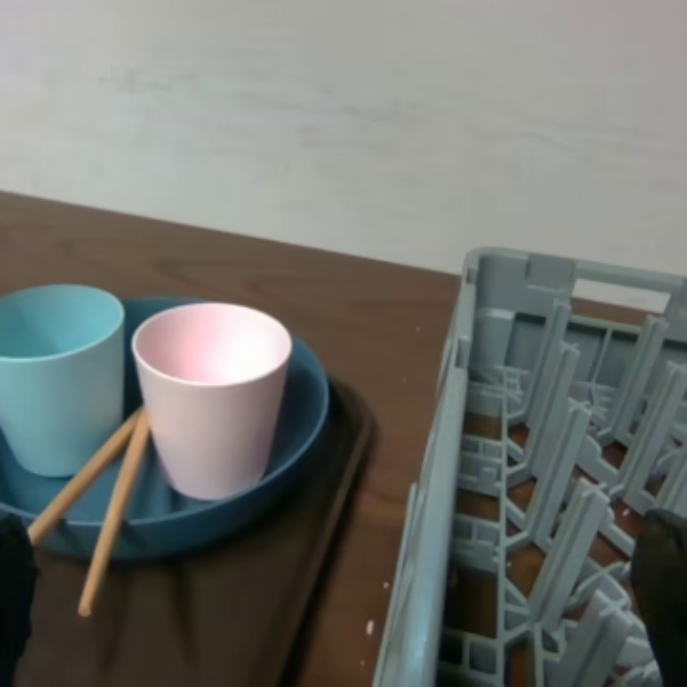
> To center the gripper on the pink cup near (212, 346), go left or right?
left
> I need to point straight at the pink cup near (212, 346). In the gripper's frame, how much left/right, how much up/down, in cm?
left 5.7 centimetres, then down 6.7 centimetres
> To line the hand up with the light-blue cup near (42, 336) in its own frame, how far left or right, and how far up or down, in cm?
left 15.0 centimetres, then down 6.5 centimetres
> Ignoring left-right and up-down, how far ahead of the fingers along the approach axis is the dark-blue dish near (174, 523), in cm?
13.7 centimetres
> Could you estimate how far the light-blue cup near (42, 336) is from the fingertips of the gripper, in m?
0.282 metres
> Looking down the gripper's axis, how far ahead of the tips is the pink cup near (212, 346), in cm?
22.4 centimetres
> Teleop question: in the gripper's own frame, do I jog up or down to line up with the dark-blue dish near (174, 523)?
down
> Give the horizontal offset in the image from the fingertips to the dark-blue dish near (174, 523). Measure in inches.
left 2.5 inches
